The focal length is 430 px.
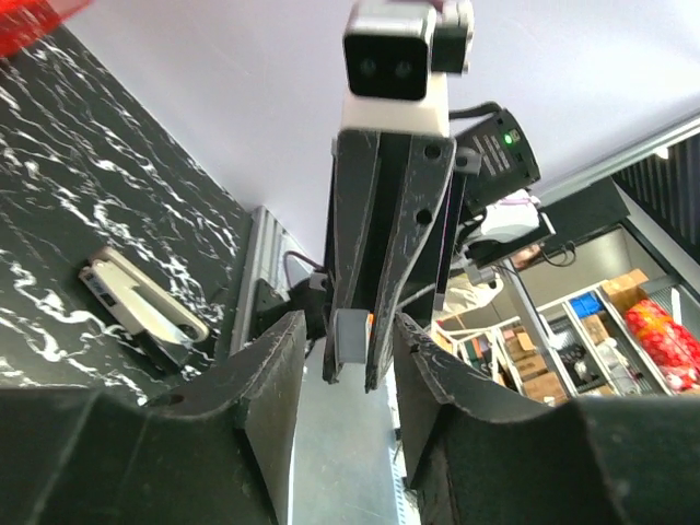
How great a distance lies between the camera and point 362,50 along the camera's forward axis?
0.684ft

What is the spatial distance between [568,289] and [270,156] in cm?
391.6

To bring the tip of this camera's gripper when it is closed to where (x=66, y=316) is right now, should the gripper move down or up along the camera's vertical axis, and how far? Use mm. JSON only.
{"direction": "down", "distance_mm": 28}

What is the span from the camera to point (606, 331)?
137.88 inches

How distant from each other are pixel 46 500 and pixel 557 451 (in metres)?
0.041

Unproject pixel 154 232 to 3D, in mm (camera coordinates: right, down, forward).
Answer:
(-261, -45, 563)

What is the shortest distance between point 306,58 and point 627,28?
529 mm

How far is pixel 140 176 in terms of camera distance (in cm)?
58.6

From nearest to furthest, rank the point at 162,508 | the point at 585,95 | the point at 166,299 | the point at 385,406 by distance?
the point at 162,508
the point at 166,299
the point at 585,95
the point at 385,406

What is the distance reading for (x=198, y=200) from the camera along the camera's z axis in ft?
2.268

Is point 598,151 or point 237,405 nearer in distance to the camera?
point 237,405

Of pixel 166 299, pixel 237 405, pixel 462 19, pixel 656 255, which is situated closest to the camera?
pixel 237 405

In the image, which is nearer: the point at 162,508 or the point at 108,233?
the point at 162,508

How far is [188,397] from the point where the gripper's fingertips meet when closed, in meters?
0.080

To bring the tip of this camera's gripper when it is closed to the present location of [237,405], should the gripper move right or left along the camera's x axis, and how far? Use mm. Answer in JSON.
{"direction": "left", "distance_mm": 17}

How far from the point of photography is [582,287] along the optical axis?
13.034ft

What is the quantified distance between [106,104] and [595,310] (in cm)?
392.3

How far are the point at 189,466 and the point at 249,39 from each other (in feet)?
2.436

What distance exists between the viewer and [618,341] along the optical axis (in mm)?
3448

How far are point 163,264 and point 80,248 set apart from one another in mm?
113

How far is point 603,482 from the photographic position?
32 mm

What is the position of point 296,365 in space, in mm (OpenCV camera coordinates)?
(-16, 30, 127)

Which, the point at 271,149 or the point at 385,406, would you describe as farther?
the point at 385,406

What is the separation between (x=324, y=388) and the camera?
0.781m

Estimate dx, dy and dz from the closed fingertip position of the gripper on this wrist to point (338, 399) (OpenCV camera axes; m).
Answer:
(-0.023, 0.234, 0.660)

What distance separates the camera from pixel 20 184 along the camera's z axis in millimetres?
416

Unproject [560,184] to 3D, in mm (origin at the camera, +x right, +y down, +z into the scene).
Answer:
(440, -173, 893)
